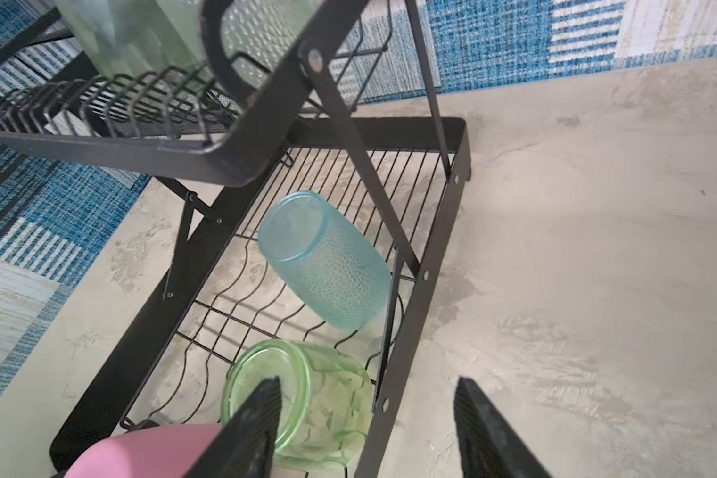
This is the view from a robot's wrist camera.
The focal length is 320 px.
finger-to-opaque pink cup gap ... 18.5 centimeters
